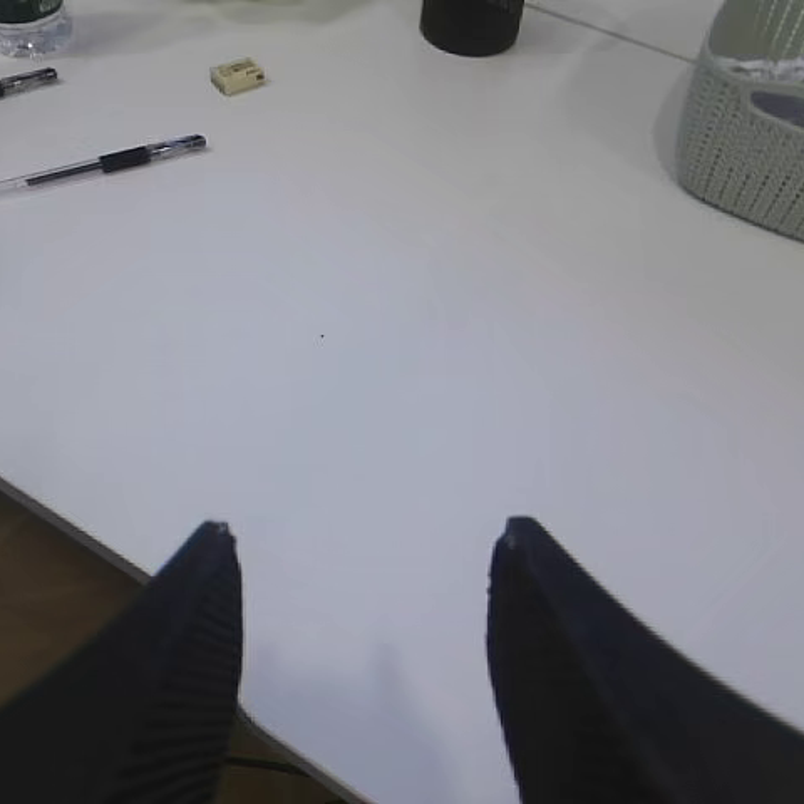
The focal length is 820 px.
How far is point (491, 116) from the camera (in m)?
0.59
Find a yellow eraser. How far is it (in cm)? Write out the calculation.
Position in the image: (237, 76)
Opposite edges: (215, 83), (261, 68)
Apparent size = √((261 − 215)² + (83 − 68)²) = 48 px
True size ≈ 3.5 cm
Distance from the camera = focal length × true size ÷ apparent size = 820 × 3.5 ÷ 48 = 59.8 cm
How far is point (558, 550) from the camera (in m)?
0.10
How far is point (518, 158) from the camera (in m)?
0.56
